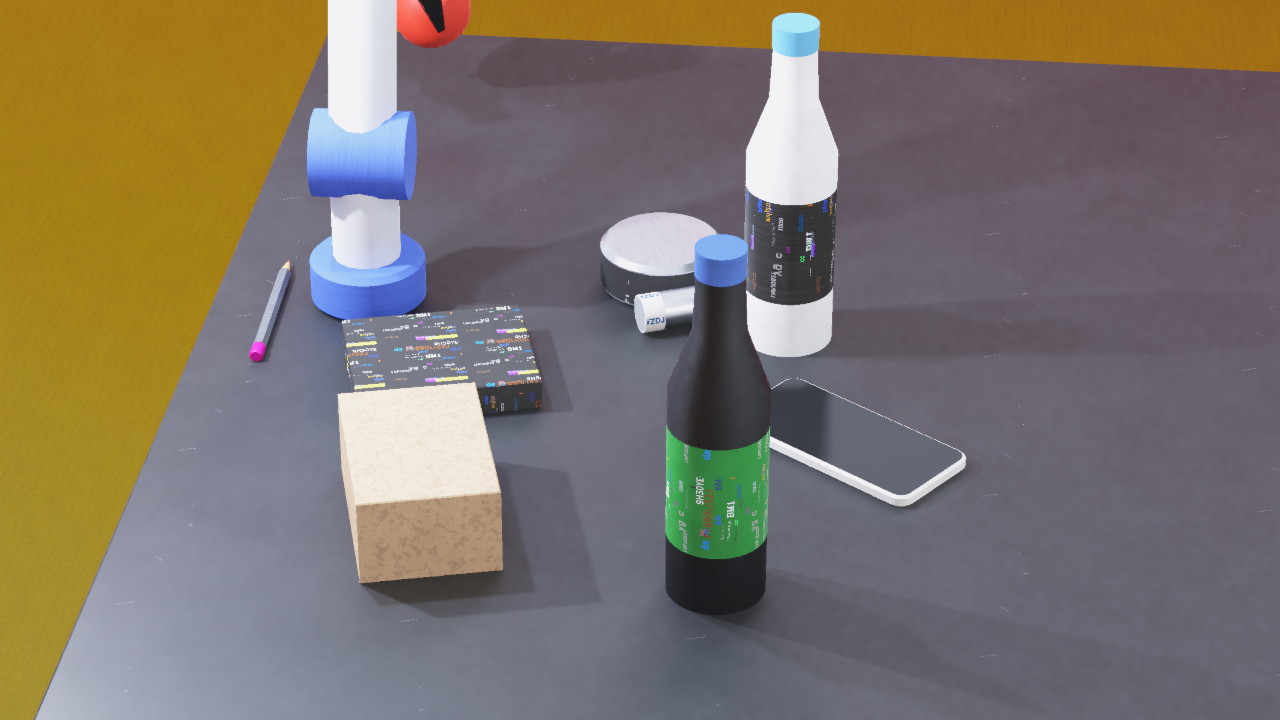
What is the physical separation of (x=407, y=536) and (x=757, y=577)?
0.209m

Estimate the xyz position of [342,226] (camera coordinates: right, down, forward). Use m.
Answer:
(-0.200, -0.090, 2.167)

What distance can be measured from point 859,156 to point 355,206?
0.432 meters

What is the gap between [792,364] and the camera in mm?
2140

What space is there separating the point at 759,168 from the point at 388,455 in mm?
328

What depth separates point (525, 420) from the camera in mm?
2079

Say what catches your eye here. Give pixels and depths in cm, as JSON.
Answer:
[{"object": "box", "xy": [420, 483], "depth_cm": 191.2}]

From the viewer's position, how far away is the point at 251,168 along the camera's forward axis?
171.37 inches

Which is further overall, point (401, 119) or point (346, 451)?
point (401, 119)

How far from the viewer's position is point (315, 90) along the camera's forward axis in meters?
2.489

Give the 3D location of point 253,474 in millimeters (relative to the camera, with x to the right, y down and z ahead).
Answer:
(-243, 72, 2024)

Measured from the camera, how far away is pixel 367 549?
1.909m

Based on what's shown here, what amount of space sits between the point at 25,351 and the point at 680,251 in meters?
1.907

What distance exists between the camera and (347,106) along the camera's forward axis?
212.8 cm

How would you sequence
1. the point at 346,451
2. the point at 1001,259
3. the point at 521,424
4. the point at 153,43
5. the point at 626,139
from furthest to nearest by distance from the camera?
the point at 153,43 > the point at 626,139 > the point at 1001,259 > the point at 521,424 > the point at 346,451

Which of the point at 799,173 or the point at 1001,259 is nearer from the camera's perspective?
the point at 799,173

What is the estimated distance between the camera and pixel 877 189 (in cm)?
235.2

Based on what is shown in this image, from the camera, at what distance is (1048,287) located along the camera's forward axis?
222.9 cm
